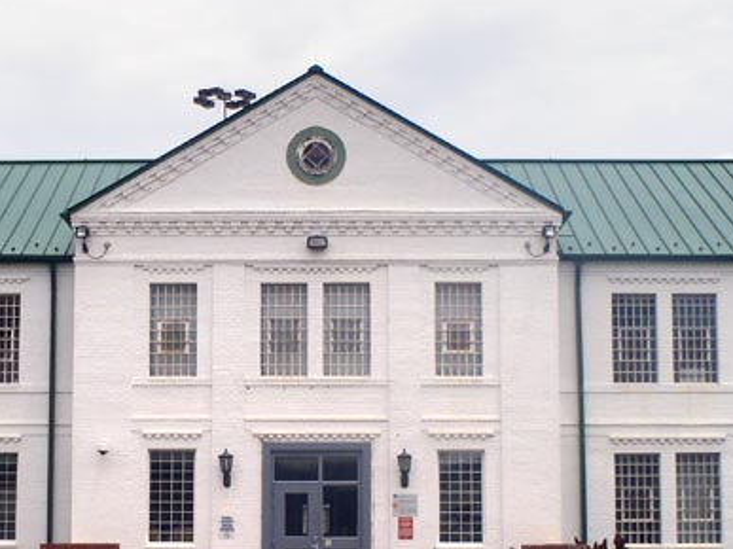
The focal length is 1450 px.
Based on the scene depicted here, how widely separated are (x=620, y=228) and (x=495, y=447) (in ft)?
20.1

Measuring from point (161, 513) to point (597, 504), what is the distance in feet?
28.3

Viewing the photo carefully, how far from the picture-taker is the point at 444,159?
2795cm

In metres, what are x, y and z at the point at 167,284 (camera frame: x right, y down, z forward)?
(-3.84, 0.20, 27.80)

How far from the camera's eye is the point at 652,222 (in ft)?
102

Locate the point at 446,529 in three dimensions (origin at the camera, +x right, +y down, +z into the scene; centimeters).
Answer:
(150, 481, 2720)

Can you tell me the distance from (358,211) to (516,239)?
120 inches

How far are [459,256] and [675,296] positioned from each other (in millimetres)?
4947

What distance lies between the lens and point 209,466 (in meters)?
27.1

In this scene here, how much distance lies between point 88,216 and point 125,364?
115 inches

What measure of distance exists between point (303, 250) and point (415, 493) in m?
5.07

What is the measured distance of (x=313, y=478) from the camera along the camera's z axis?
27183mm

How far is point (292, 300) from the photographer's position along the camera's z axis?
2791 cm

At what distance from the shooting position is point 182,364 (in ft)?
90.6

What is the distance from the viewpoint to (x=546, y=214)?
27.8 m

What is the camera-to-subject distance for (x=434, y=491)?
89.1 ft

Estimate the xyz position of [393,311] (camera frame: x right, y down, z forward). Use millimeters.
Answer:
(499, 709, 27654)

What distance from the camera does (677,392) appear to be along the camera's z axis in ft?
95.8
